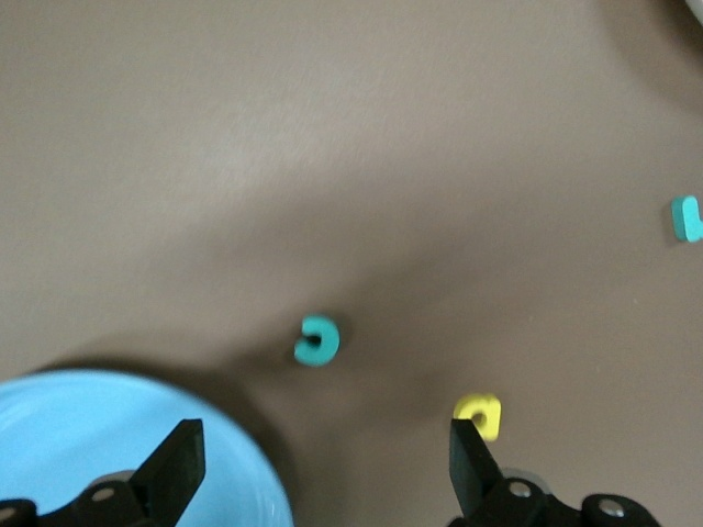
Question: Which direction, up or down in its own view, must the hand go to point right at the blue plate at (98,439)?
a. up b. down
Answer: b

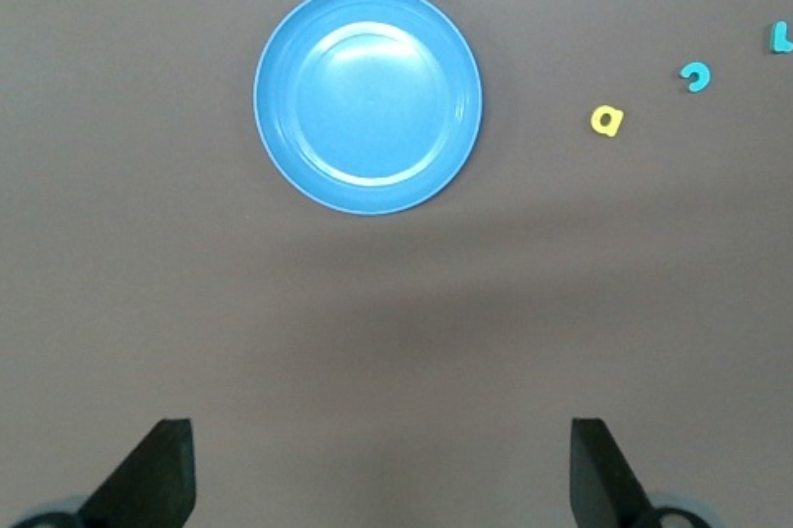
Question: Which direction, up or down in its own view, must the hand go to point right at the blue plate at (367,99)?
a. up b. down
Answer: a

